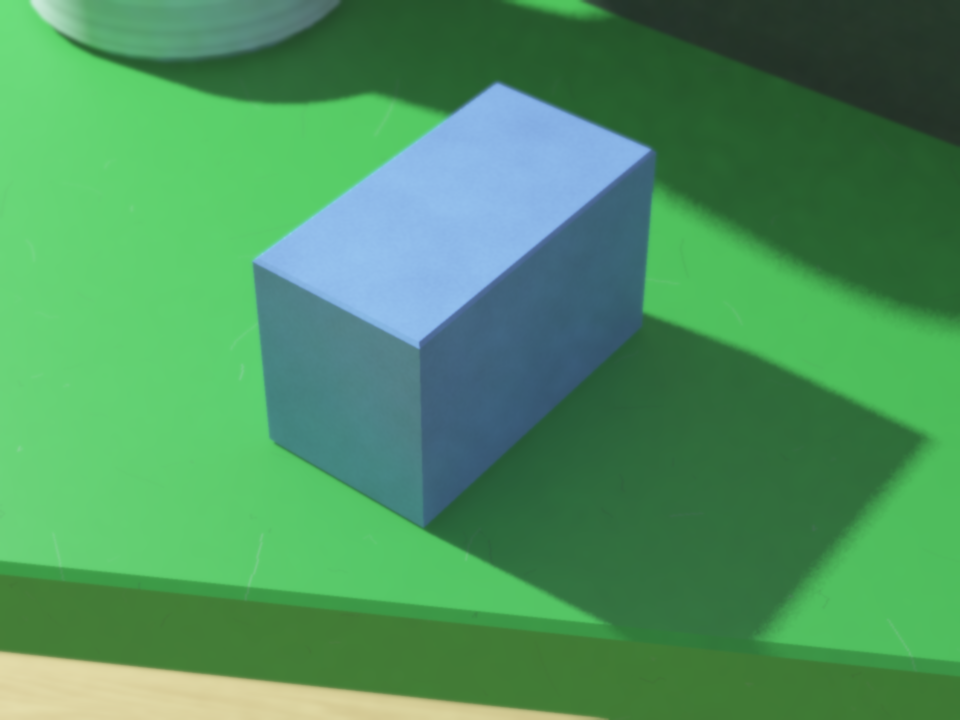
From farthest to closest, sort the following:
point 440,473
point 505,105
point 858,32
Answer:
point 858,32 → point 505,105 → point 440,473

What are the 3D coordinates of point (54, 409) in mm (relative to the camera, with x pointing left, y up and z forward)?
(96, -11, 423)

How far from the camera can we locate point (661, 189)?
19.11 inches

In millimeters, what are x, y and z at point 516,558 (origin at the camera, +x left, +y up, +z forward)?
(-8, -41, 390)

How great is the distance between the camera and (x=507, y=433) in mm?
409

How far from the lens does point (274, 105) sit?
1.683ft

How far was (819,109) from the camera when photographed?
51.3cm

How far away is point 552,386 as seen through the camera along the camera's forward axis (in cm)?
41.8

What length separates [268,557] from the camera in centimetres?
39.0

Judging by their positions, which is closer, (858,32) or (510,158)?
(510,158)

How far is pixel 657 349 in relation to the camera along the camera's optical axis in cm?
43.9

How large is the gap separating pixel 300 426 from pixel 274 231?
0.272ft

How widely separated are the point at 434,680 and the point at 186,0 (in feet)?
0.705

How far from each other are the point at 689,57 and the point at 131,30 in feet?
0.512

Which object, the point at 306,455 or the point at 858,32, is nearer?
the point at 306,455

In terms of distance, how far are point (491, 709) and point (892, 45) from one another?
696 millimetres

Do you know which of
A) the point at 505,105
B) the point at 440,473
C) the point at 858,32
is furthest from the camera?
the point at 858,32

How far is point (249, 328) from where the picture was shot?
0.444 meters

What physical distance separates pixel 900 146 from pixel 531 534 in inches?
6.82

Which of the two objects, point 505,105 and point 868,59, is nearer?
point 505,105

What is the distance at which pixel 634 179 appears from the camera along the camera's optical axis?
1.336 ft

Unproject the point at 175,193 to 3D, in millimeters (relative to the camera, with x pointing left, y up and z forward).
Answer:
(78, 43, 483)

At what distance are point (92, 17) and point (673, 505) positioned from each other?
0.229 meters
